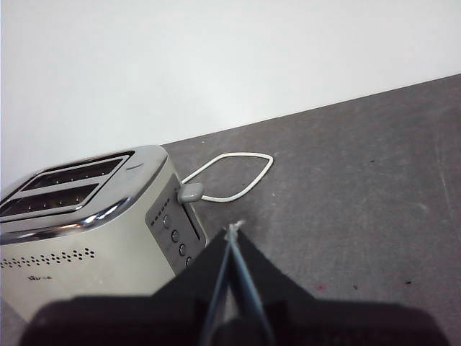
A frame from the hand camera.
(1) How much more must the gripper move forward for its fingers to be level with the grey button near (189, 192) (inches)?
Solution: 8.6 inches
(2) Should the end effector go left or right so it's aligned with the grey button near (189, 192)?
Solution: left
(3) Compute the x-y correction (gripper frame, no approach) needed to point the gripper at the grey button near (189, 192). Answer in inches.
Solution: left 2.1 inches / down 3.2 inches
